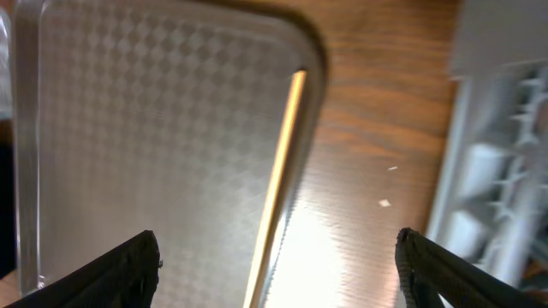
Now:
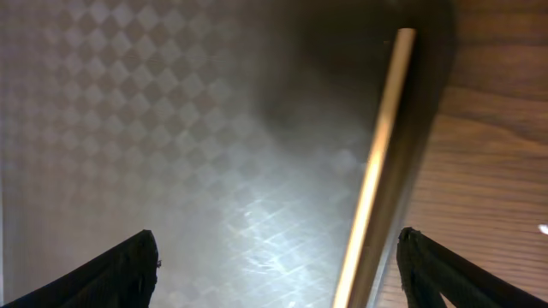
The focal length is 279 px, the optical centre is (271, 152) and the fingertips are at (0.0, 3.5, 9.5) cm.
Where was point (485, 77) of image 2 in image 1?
[348, 103]
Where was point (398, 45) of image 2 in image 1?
[294, 83]
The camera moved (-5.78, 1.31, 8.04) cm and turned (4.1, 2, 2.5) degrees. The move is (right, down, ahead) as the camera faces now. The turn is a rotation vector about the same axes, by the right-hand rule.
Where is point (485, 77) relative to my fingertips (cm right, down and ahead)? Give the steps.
Same point in image 1: (348, 103)
Lens distortion: small
Corrected for the turn = (348, 103) rotated by (-4.1, -2, -2.5) degrees = (335, 121)
Disparity in x = 335 − 485 = -150 px
Pixels from centre = 335 − 271 = 64 px
Depth = (focal length × move right − pixels from centre × move ahead) ÷ disparity = (279 × (-5.78) − 64 × 8.04) ÷ (-150) = (-1612.62 − 514.56) ÷ (-150) = -2127.18 ÷ (-150) = 14.2 cm
Right of the camera ≈ 11.1 cm
Down from the camera ≈ -3.9 cm
Offset = (right, down, depth) − fingertips = (11.1, -3.9, 14.2) − (0.0, 3.5, 9.5) = (11.1, -7.4, 4.7) cm
Between the fingers? no
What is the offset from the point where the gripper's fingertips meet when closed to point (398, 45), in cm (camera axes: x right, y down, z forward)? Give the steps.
Same point in image 1: (294, 83)
Lens distortion: small
Corrected for the turn = (294, 83) rotated by (-4.1, -2, -2.5) degrees = (281, 103)
Disparity in x = 281 − 398 = -117 px
Pixels from centre = 281 − 271 = 10 px
Depth = (focal length × move right − pixels from centre × move ahead) ÷ disparity = (279 × (-5.78) − 10 × 8.04) ÷ (-117) = (-1612.62 − 80.4) ÷ (-117) = -1693.02 ÷ (-117) = 14.5 cm
Right of the camera = (x − centre x) × depth ÷ focal length = (398 − 271) × 14.5 ÷ 279 = 6.6 cm
Down from the camera = (y − centre y) × depth ÷ focal length = (45 − 152) × 14.5 ÷ 279 = -5.6 cm
Offset = (right, down, depth) − fingertips = (6.6, -5.6, 14.5) − (0.0, 3.5, 9.5) = (6.6, -9.1, 5.0) cm
Between the fingers? no
